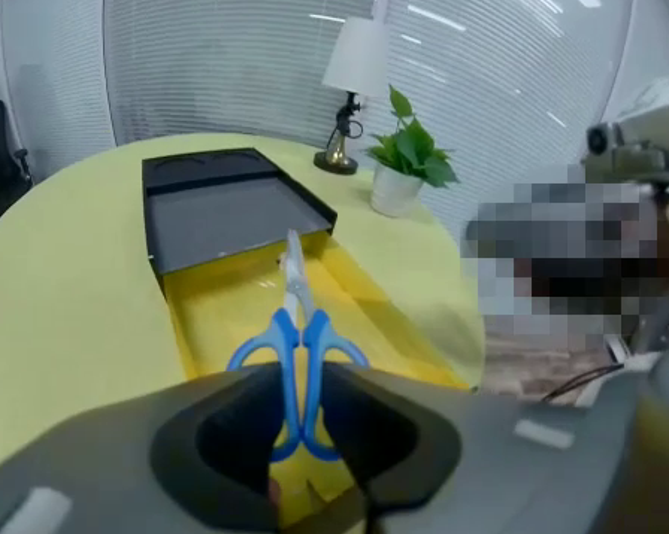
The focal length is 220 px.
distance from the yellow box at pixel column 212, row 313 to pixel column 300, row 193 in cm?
Approximately 19.0 centimeters.
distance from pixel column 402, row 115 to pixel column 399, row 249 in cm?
Approximately 27.3 centimeters.
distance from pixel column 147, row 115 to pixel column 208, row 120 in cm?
Approximately 30.0 centimeters.
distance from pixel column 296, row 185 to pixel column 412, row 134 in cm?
Approximately 24.4 centimeters.
